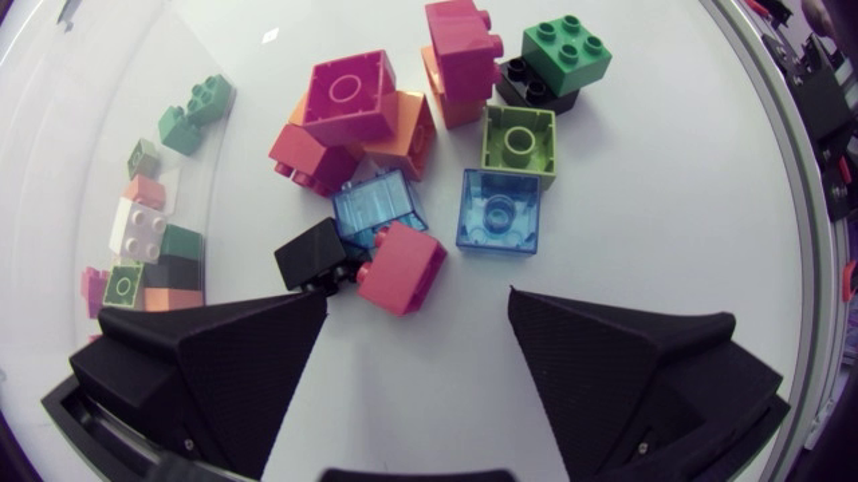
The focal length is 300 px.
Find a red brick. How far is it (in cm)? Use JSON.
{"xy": [404, 269], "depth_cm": 10.7}
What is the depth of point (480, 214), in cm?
12.5
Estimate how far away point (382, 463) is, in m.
0.118
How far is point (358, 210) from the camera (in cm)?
12.0
